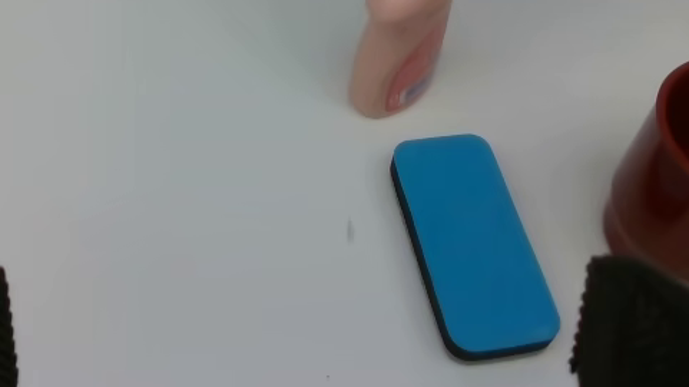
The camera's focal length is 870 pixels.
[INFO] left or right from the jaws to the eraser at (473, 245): right
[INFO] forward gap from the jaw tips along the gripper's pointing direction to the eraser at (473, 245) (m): 0.247
